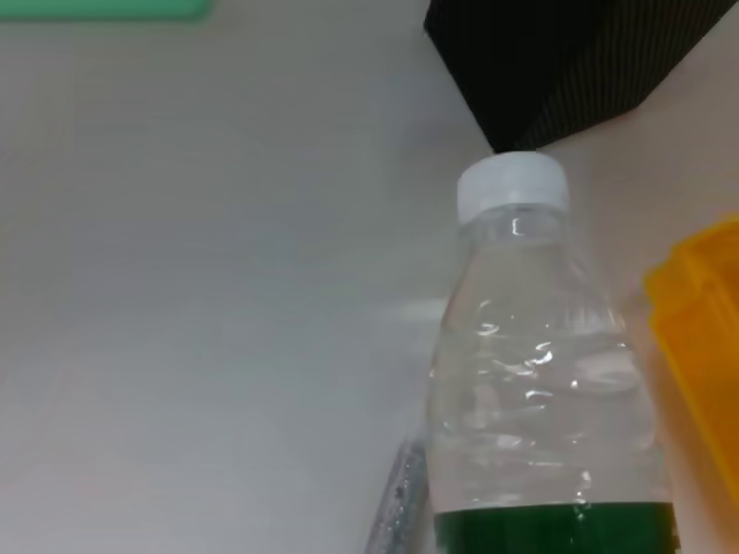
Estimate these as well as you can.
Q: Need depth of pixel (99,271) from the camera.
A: Roughly 25.1cm from the viewpoint.
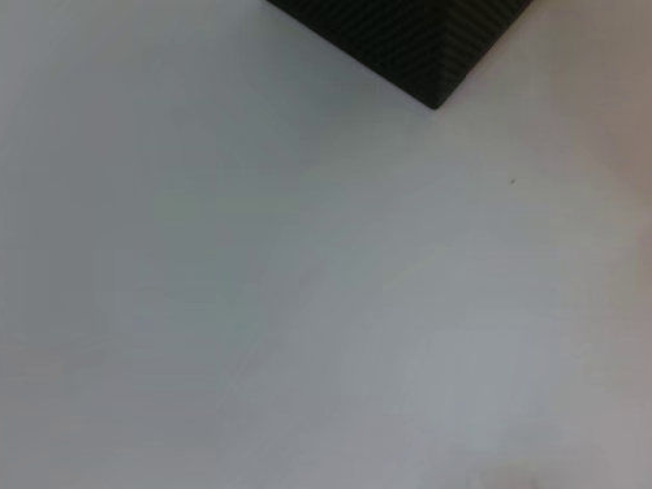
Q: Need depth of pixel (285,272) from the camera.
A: Roughly 22.6cm from the viewpoint.
